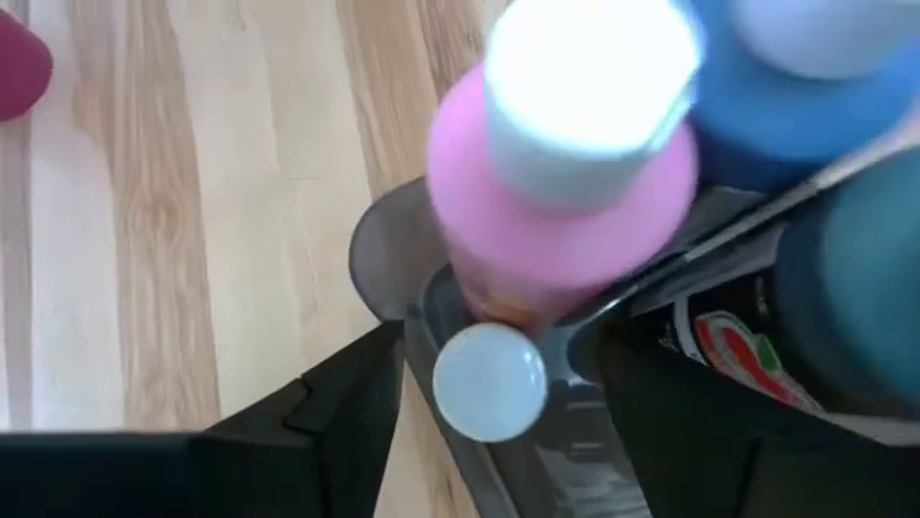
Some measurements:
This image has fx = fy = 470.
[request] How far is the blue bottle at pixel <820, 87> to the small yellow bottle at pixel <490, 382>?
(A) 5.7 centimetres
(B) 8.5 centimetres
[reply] (B)
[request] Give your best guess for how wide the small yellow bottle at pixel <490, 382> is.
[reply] 2.8 centimetres
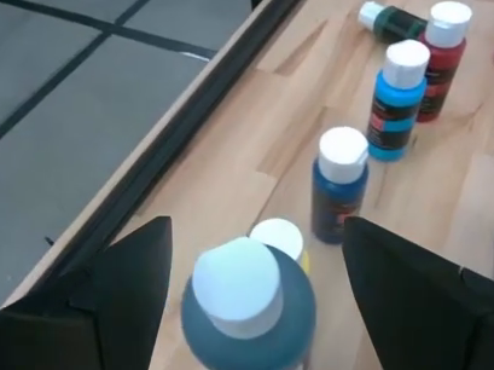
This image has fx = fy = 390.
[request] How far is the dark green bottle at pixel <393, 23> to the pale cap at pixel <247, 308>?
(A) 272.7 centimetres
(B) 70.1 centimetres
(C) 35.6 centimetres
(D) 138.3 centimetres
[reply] (C)
